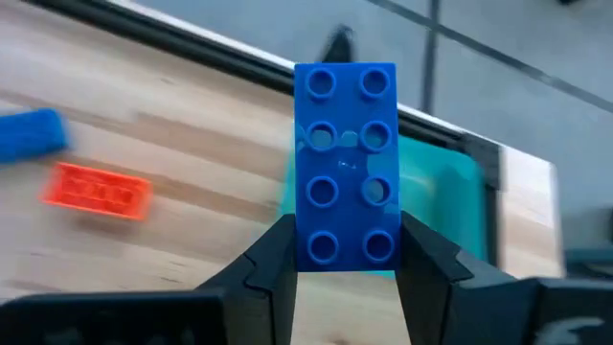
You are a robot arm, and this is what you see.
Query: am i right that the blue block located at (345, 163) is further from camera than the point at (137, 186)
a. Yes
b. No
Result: b
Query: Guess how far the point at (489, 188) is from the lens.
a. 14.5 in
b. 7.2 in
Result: a
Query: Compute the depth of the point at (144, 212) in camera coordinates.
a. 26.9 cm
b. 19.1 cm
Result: a
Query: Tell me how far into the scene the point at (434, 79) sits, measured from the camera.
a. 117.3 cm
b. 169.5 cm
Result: b
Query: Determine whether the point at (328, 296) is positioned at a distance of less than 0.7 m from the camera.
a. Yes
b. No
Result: a
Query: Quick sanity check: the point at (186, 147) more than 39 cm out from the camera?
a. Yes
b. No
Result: b
